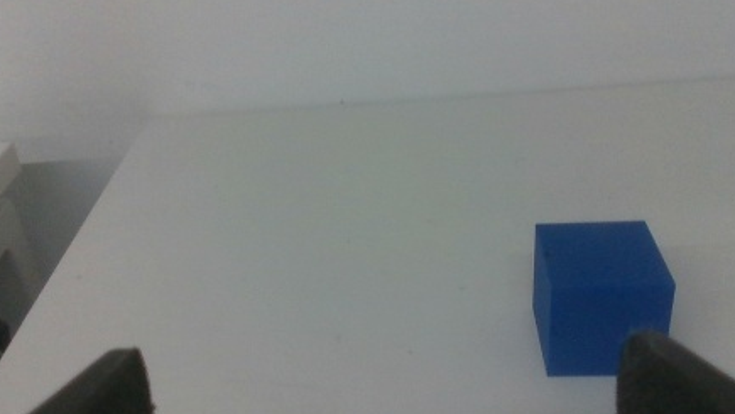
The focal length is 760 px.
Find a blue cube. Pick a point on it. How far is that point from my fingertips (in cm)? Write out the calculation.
Where the fingertips would meet: pixel (398, 386), depth ≈ 11.9 cm
Blue cube: pixel (605, 283), depth ≈ 31.0 cm
Forward = object depth - fingertip depth = 31.0 - 11.9 = 19.1 cm
Right of the fingertips ≈ 9.0 cm
Down from the fingertips ≈ 0.4 cm
Distance = √(forward² + right² + down²) = √(19.1² + 9.0² + 0.4²) = 21.1 cm
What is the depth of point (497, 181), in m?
0.499
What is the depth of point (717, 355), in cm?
34.4
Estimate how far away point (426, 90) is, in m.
0.630
